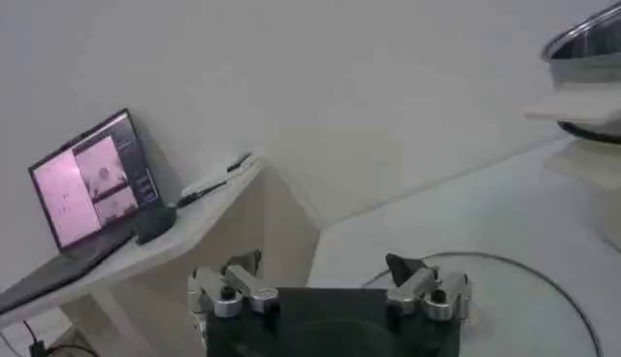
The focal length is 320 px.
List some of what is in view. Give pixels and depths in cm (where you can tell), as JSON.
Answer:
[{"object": "glass lid", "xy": [543, 292]}, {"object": "laptop", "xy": [92, 185], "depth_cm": 75.3}, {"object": "small side desk", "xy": [147, 247]}]

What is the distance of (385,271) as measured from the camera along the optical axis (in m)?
0.480

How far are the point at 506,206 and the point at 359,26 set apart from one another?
399 millimetres

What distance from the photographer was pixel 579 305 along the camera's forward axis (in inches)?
11.82

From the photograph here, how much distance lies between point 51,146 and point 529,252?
39.82 inches

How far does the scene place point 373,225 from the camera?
24.97 inches

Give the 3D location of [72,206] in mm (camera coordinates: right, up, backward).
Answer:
(-582, -57, -773)

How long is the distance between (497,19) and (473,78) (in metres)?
0.098

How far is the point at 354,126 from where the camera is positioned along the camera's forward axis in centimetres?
65.1

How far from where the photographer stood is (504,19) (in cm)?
54.5

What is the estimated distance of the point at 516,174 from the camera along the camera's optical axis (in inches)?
21.72

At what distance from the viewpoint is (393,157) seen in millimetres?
658

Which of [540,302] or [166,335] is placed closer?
[540,302]

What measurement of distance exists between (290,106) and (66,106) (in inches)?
21.30

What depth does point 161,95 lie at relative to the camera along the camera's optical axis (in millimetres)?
698

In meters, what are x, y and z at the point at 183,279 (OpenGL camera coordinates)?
(-0.339, -0.258, -0.847)

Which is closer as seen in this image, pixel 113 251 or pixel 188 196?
pixel 113 251

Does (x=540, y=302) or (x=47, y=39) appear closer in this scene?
(x=540, y=302)
